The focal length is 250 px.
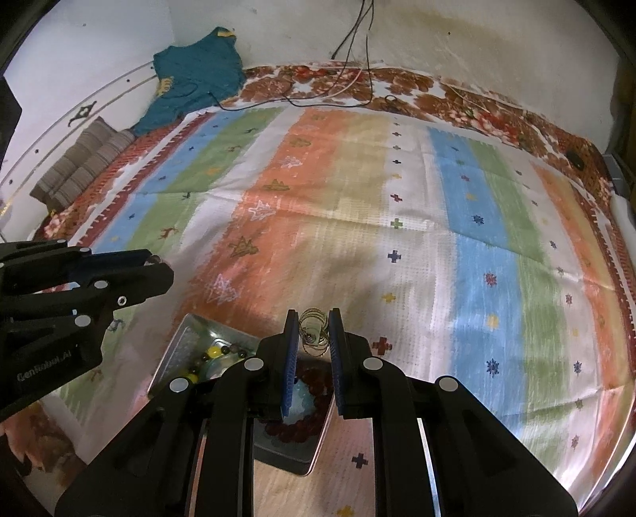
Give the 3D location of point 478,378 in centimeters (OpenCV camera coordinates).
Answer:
(17.3, 12.7, 19.8)

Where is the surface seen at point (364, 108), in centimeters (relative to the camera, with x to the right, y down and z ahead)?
(13.0, -41.4, 56.9)

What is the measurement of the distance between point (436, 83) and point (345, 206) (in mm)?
721

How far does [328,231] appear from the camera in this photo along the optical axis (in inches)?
12.58

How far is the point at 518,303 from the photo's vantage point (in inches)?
9.55

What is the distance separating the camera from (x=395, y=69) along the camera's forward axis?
26.05 inches

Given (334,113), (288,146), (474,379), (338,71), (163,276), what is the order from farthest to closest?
(338,71) → (334,113) → (288,146) → (474,379) → (163,276)

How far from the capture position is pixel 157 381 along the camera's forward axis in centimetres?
15.2

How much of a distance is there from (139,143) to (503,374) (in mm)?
994

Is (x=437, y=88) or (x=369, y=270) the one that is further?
(x=437, y=88)

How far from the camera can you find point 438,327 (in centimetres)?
23.8

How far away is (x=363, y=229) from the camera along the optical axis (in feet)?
1.040

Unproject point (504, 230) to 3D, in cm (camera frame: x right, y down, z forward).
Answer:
(30.8, -4.9, 31.4)

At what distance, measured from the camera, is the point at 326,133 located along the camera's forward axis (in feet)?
1.566

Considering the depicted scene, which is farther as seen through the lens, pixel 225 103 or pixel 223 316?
pixel 225 103

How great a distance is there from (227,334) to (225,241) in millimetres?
153

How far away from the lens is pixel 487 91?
1.939 ft

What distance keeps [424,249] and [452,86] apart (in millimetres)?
772

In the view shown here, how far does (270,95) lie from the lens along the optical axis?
2.153 ft

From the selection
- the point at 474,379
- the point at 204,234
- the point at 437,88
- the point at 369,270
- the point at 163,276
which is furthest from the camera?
the point at 437,88

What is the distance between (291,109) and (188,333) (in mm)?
602

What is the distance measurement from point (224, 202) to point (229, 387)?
13.40 inches

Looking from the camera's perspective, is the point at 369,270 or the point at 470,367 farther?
the point at 369,270
